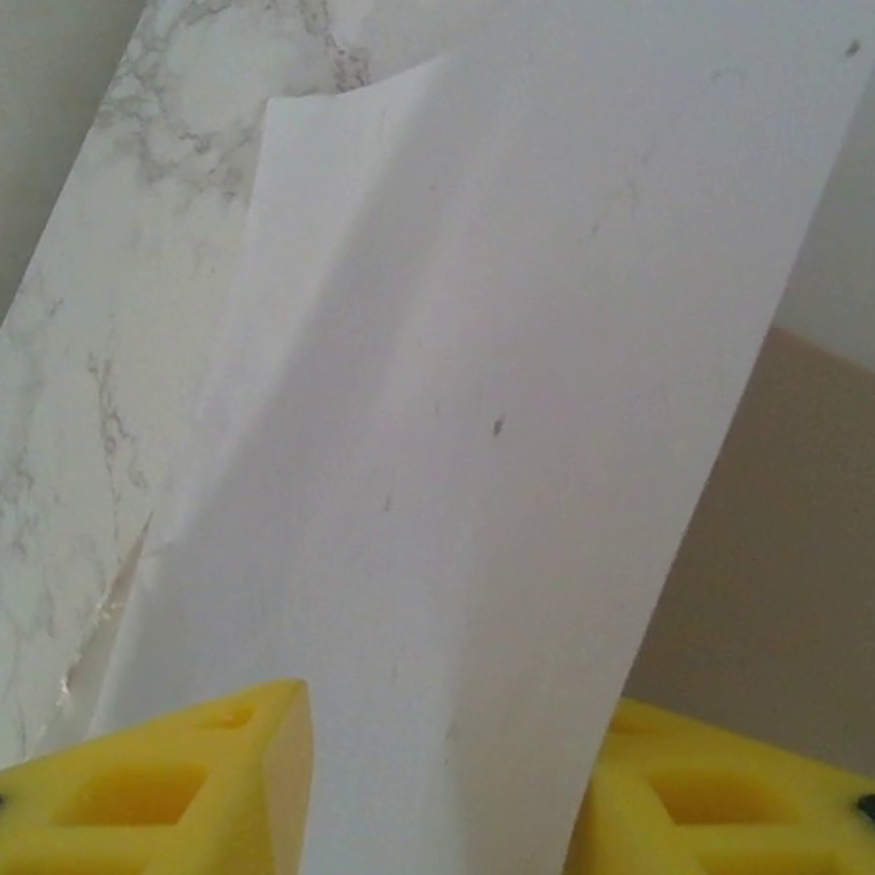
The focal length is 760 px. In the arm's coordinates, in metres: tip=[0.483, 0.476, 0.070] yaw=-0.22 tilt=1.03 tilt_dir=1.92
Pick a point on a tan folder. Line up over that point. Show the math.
Tan folder: at (850, 596)
Spot straight below the gripper: (620, 721)
Error right in the image ≈ 0.038 m
Error up in the image ≈ 0.016 m
Image right, in the arm's axes = (cos(yaw), sin(yaw)) = (cos(-0.22), sin(-0.22)) = (0.976, -0.218)
Image up, in the arm's axes = (-sin(yaw), cos(yaw)) = (0.218, 0.976)
Move = error right × image right + error up × image up = 0.038 × (0.976, -0.218) + 0.016 × (0.218, 0.976) = (0.041, 0.007) m
New position = tip + move = (0.483, 0.476) + (0.041, 0.007) = (0.524, 0.483) m
Length of the move = √(0.041² + 0.007²) = 0.042 m
Lined up before the move (within 0.02 m)? 0.042 ≥ 0.02, so no
